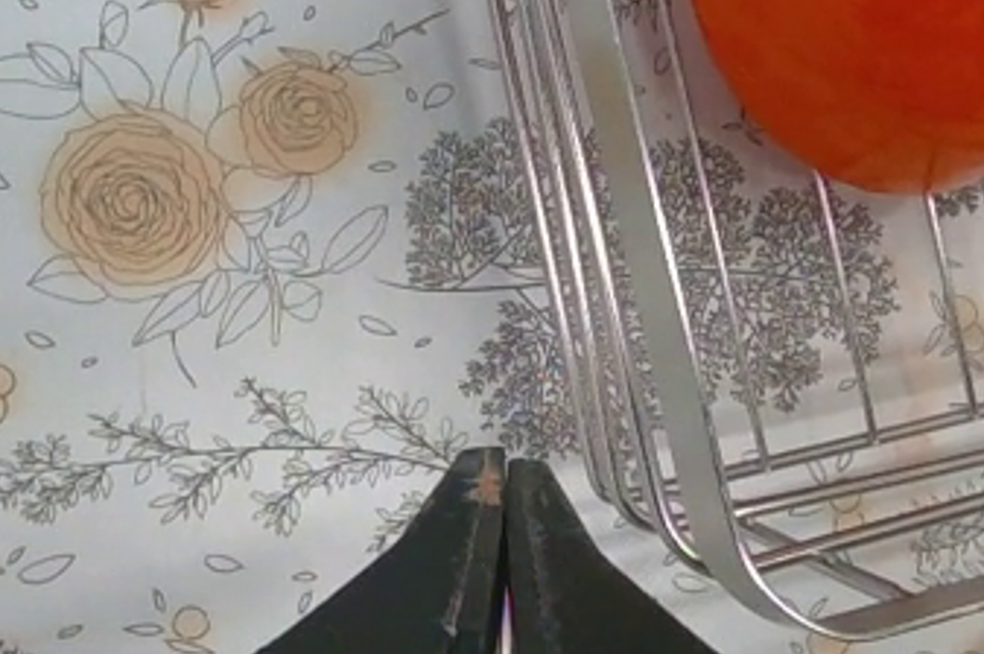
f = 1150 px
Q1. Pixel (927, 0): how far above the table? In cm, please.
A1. Roughly 7.5 centimetres.

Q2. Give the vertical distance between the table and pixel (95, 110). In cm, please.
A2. Roughly 0.0 centimetres.

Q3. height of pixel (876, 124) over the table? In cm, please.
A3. Roughly 5.5 centimetres.

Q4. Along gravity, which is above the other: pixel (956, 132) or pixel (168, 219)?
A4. Pixel (956, 132).

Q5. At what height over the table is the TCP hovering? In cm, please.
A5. Roughly 11.5 centimetres.

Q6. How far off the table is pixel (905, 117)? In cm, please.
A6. Roughly 6.0 centimetres.

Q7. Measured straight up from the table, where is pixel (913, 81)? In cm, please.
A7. Roughly 6.6 centimetres.

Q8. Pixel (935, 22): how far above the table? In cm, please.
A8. Roughly 7.4 centimetres.

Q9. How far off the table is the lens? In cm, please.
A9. Roughly 26.0 centimetres.

